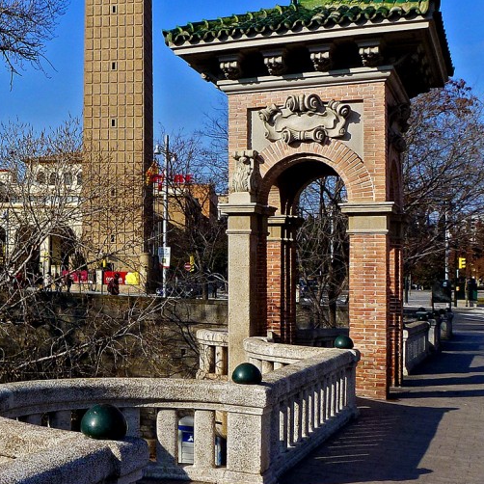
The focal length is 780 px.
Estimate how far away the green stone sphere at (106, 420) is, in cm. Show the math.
Edge pixels: (80, 424), (126, 424)
True size ≈ 24.7 cm
Size in pixels = 126 - 80 = 46 px
Depth = focal length × true size / size in pixels = 780 × 24.7 / 46 = 418.8 cm
